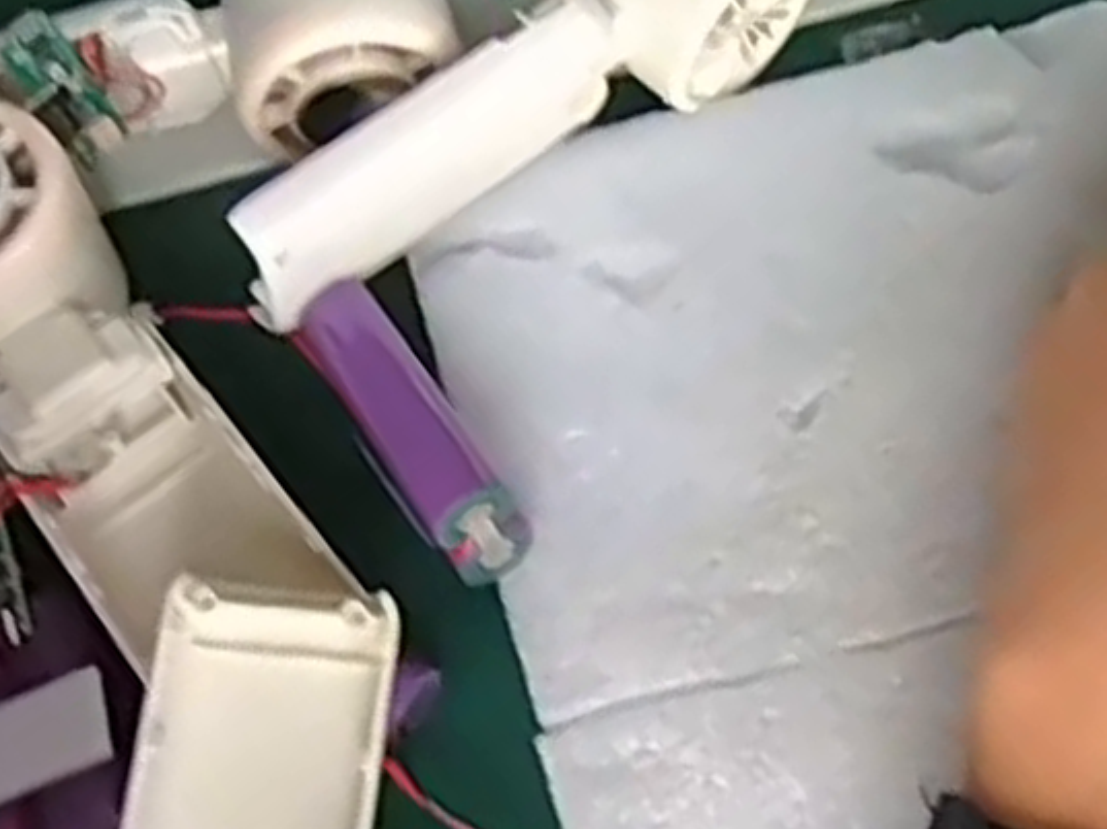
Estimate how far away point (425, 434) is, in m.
0.312
